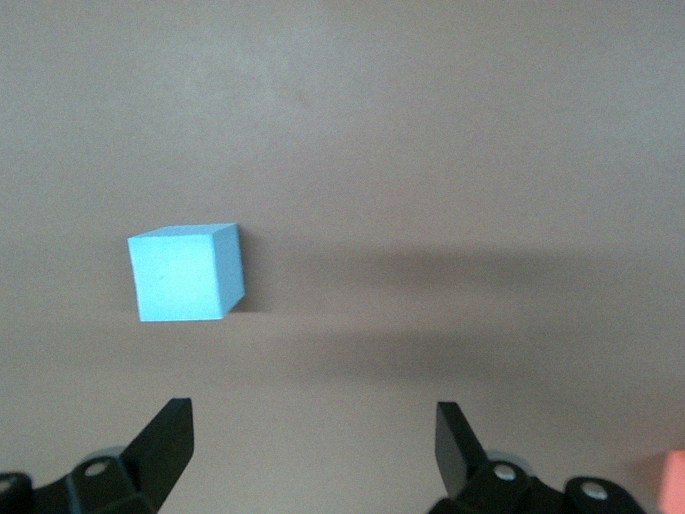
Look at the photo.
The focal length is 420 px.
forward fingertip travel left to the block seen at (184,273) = 12 cm
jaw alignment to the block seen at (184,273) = 10 cm to the left / 4 cm up
